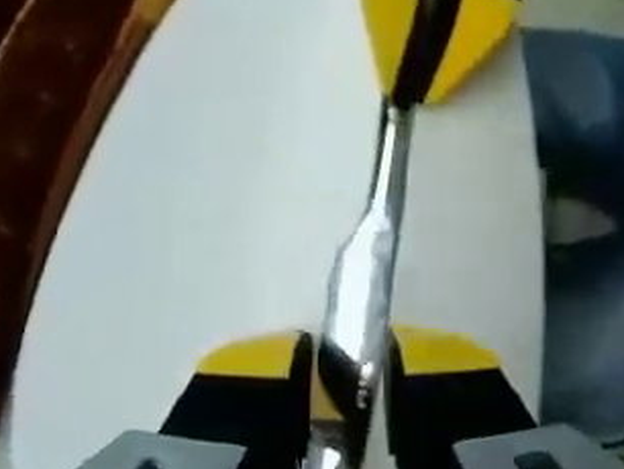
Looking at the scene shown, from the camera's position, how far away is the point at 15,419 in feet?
0.457

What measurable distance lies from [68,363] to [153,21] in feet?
0.522

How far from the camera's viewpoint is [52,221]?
0.519 ft

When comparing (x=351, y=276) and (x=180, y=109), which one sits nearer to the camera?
(x=351, y=276)

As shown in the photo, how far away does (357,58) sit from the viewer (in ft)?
0.516

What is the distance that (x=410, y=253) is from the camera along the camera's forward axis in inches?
5.29

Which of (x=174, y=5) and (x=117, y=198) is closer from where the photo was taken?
(x=117, y=198)

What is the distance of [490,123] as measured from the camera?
0.141 metres

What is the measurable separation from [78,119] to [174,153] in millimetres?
57

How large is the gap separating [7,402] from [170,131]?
0.141 meters

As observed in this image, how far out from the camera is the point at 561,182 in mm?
421

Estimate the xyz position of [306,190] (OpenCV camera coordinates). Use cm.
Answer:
(-0.2, -1.5, 14.6)

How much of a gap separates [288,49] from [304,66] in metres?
0.012

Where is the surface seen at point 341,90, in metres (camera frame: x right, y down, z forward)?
(0.011, -0.053, 0.155)

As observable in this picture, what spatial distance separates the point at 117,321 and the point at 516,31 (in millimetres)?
193

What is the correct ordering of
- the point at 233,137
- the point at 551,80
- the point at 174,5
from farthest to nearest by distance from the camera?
1. the point at 551,80
2. the point at 174,5
3. the point at 233,137

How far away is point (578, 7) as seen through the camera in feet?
3.064

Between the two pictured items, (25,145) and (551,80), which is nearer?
(25,145)

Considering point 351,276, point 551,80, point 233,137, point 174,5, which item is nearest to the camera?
point 351,276

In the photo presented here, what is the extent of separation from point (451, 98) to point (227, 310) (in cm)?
10.8

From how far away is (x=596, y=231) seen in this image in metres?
0.395

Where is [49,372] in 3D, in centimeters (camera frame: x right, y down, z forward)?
(-10.2, 6.0, 14.3)

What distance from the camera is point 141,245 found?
0.151m
